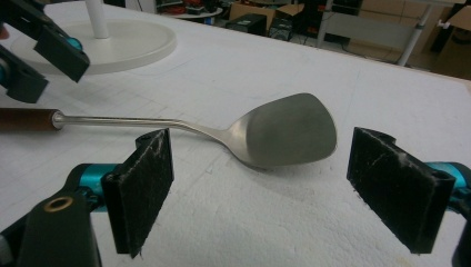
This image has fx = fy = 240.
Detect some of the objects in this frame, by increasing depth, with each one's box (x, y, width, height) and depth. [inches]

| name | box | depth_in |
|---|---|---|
| metal spatula | [0, 93, 337, 75] | 6.9 |
| white round stand | [11, 20, 166, 55] | 12.9 |

